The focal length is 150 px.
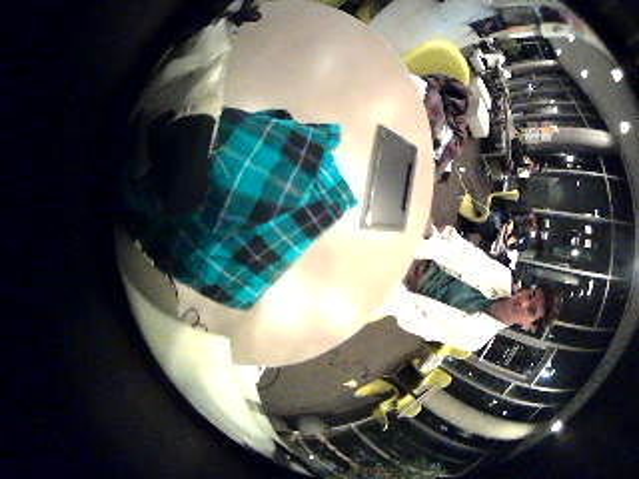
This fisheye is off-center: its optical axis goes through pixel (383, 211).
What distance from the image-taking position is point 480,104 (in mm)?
1922

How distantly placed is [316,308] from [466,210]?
2318 mm

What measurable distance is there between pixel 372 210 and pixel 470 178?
2617mm

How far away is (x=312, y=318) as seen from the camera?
248 mm

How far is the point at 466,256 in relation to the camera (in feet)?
2.160

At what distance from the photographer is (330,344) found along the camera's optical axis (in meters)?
0.274

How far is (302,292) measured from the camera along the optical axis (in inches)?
9.25

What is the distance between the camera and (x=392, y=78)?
0.314 meters

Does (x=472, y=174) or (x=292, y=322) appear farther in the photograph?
(x=472, y=174)

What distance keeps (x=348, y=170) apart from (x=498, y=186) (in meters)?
4.261

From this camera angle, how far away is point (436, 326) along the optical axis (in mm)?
542

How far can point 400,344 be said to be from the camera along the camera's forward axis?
5.467 feet

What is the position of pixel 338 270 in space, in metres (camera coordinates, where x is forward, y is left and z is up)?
(0.279, 0.090, -0.118)

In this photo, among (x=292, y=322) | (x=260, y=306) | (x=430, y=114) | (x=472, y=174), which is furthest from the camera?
(x=472, y=174)

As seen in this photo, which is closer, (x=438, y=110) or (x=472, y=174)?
(x=438, y=110)

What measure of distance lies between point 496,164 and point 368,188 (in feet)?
11.943

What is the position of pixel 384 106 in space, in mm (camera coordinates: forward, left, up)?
(309, -2, 246)

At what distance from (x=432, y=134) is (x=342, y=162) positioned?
465 millimetres

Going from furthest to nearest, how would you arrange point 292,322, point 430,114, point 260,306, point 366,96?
point 430,114, point 366,96, point 292,322, point 260,306

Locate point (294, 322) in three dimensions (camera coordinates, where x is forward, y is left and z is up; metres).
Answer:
(0.225, 0.177, -0.221)

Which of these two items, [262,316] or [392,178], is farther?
[392,178]

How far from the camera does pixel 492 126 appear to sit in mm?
3068

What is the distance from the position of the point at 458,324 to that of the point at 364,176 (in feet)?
2.294
